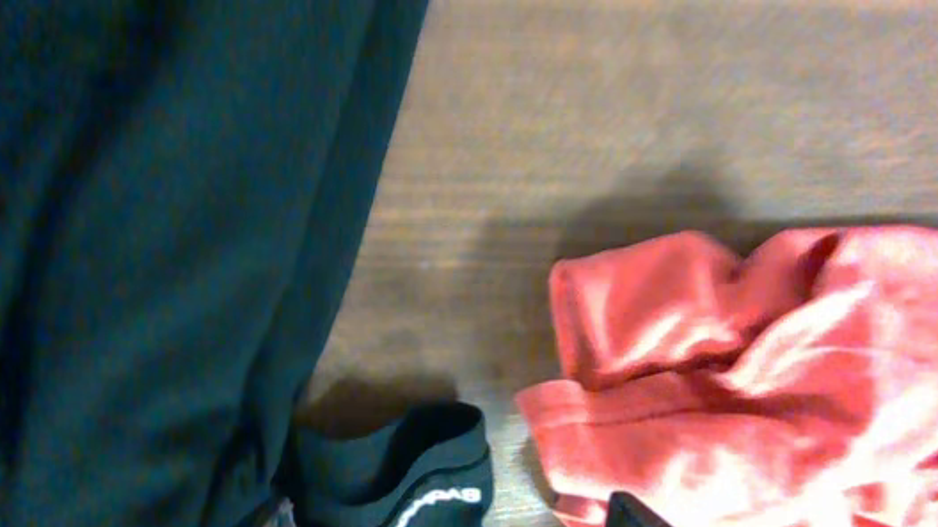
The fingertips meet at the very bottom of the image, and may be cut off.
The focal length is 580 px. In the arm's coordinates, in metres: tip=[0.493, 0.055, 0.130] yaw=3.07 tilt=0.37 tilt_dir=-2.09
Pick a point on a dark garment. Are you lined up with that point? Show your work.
Dark garment: pixel (135, 148)
Where the gripper would land: (394, 362)
Offset right in the picture ≈ -0.084 m
Offset up in the picture ≈ 0.076 m
Picture right, in the arm's axes = (cos(yaw), sin(yaw)) = (cos(3.07), sin(3.07)) = (-0.997, 0.072)
Picture up, in the arm's axes = (-sin(yaw), cos(yaw)) = (-0.072, -0.997)
Move = offset right * picture right + offset up * picture up = -0.084 * (-0.997, 0.072) + 0.076 * (-0.072, -0.997) = (0.078, -0.082) m
Target = tip + move = (0.493, 0.055) + (0.078, -0.082) = (0.571, -0.027) m
Distance to move = sqrt(0.078^2 + (-0.082)^2) = 0.113 m
Lined up (within 0.02 m)? 0.113 >= 0.02, so no
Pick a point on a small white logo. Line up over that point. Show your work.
Small white logo: pixel (466, 495)
Where the gripper would land: (394, 362)
Offset right in the picture ≈ 0.028 m
Offset up in the picture ≈ -0.052 m
Picture right, in the arm's axes = (cos(yaw), sin(yaw)) = (cos(3.07), sin(3.07)) = (-0.997, 0.072)
Picture up, in the arm's axes = (-sin(yaw), cos(yaw)) = (-0.072, -0.997)
Move = offset right * picture right + offset up * picture up = 0.028 * (-0.997, 0.072) + (-0.052) * (-0.072, -0.997) = (-0.024, 0.054) m
Target = tip + move = (0.493, 0.055) + (-0.024, 0.054) = (0.469, 0.109) m
Distance to move = sqrt((-0.024)^2 + 0.054^2) = 0.059 m
Lined up before the move (within 0.02 m)? 0.059 >= 0.02, so no
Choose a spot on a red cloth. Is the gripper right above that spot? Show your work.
Red cloth: pixel (786, 398)
Where the gripper would land: (394, 362)
Offset right in the picture ≈ 0.135 m
Offset up in the picture ≈ -0.005 m
Picture right, in the arm's axes = (cos(yaw), sin(yaw)) = (cos(3.07), sin(3.07)) = (-0.997, 0.072)
Picture up, in the arm's axes = (-sin(yaw), cos(yaw)) = (-0.072, -0.997)
Move = offset right * picture right + offset up * picture up = 0.135 * (-0.997, 0.072) + (-0.005) * (-0.072, -0.997) = (-0.134, 0.015) m
Target = tip + move = (0.493, 0.055) + (-0.134, 0.015) = (0.359, 0.070) m
Distance to move = sqrt((-0.134)^2 + 0.015^2) = 0.135 m
Lined up (within 0.02 m)? 0.135 >= 0.02, so no
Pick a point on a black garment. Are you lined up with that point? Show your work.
Black garment: pixel (391, 494)
Where the gripper would land: (394, 362)
Offset right in the picture ≈ -0.003 m
Offset up in the picture ≈ -0.042 m
Picture right, in the arm's axes = (cos(yaw), sin(yaw)) = (cos(3.07), sin(3.07)) = (-0.997, 0.072)
Picture up, in the arm's axes = (-sin(yaw), cos(yaw)) = (-0.072, -0.997)
Move = offset right * picture right + offset up * picture up = -0.003 * (-0.997, 0.072) + (-0.042) * (-0.072, -0.997) = (0.006, 0.042) m
Target = tip + move = (0.493, 0.055) + (0.006, 0.042) = (0.499, 0.097) m
Distance to move = sqrt(0.006^2 + 0.042^2) = 0.042 m
Lined up (within 0.02 m)? 0.042 >= 0.02, so no
